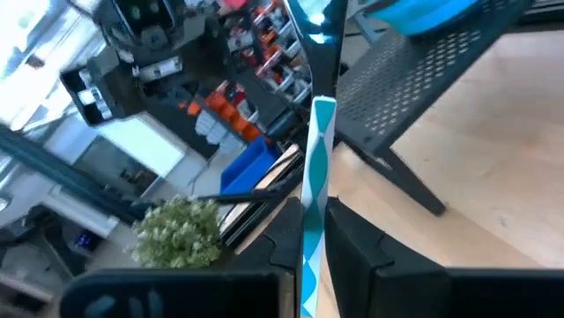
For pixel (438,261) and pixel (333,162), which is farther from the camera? pixel (333,162)
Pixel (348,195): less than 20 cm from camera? no
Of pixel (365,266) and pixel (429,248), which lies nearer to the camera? pixel (365,266)
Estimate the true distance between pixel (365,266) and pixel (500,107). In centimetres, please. 42.5 cm
